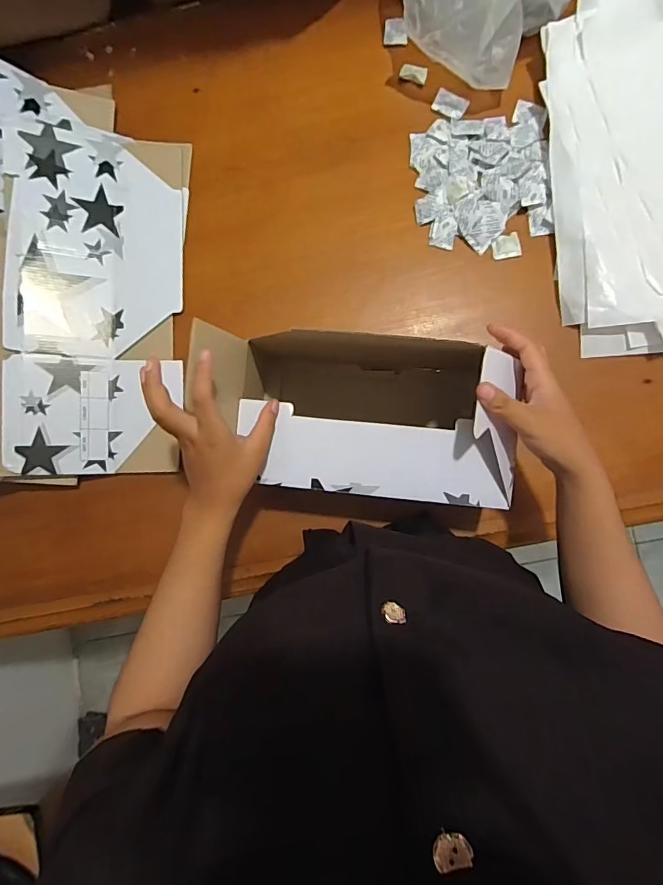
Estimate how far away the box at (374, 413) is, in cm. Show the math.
Edges: (184, 398), (513, 432)
Actual size ≈ 35.4 cm
Size in pixels = √((513 - 184)² + (432 - 398)²) = 331 px
Focal length ≈ 470 px
Depth = focal length · actual size / size in pixels = 470 · 35.4 / 331 = 50.3 cm
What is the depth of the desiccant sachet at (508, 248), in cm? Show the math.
Edges: (491, 249), (520, 244)
Actual size ≈ 3.7 cm
Size in pixels = √((520 - 491)² + (249 - 244)²) = 29 px
Depth = focal length · actual size / size in pixels = 470 · 3.7 / 29 = 60.0 cm
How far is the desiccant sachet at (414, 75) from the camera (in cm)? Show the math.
Edges: (399, 71), (427, 78)
Actual size ≈ 3.7 cm
Size in pixels = √((427 - 399)² + (78 - 71)²) = 29 px
Depth = focal length · actual size / size in pixels = 470 · 3.7 / 29 = 60.0 cm
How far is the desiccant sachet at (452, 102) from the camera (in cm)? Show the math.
Edges: (434, 97), (465, 112)
Actual size ≈ 4.4 cm
Size in pixels = √((465 - 434)² + (112 - 97)²) = 34 px
Depth = focal length · actual size / size in pixels = 470 · 4.4 / 34 = 60.8 cm
